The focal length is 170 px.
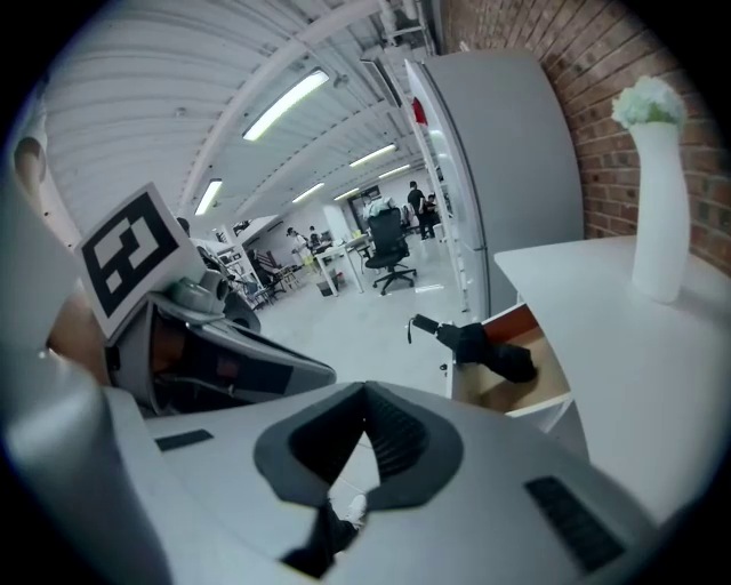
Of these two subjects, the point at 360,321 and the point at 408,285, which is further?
the point at 408,285

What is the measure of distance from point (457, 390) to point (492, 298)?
1.899 feet

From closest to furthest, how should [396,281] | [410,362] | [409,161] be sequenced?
[410,362] → [396,281] → [409,161]

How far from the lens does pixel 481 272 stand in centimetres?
66.8

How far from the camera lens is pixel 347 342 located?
5.294 ft

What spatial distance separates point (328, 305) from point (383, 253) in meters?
1.141

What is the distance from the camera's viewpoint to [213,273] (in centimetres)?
11.1

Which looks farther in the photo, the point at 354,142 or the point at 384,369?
the point at 354,142

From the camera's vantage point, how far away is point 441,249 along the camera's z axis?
2.986m

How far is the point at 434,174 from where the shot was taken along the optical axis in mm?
963

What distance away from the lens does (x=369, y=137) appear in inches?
116.91

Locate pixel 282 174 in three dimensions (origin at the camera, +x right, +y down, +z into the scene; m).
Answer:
(-1.824, -2.615, 3.047)

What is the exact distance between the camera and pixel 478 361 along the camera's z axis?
344 millimetres

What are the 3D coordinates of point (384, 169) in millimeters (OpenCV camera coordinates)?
(451, -3328, 3955)

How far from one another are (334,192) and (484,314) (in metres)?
4.823

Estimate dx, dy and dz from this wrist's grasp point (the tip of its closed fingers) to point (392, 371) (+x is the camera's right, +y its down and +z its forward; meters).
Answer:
(0.176, 0.465, 0.994)

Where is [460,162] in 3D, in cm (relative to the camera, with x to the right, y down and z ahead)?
(34.5, -49.0, 49.7)

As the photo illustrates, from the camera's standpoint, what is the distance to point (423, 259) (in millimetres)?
2860

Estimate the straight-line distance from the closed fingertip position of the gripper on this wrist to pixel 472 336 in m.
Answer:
0.346

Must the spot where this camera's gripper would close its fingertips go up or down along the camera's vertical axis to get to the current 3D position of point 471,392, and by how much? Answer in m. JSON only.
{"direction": "down", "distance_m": 0.185}

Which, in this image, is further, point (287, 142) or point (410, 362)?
point (287, 142)

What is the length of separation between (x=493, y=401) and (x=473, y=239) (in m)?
0.582

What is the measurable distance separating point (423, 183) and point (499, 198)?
452.4 cm

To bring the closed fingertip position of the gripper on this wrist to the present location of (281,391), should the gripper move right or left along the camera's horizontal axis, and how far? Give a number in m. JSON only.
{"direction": "left", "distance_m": 0.051}

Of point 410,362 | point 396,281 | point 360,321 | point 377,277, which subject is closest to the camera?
point 410,362

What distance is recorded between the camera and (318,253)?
2.494 meters

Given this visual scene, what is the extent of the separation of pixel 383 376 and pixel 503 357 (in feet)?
2.948
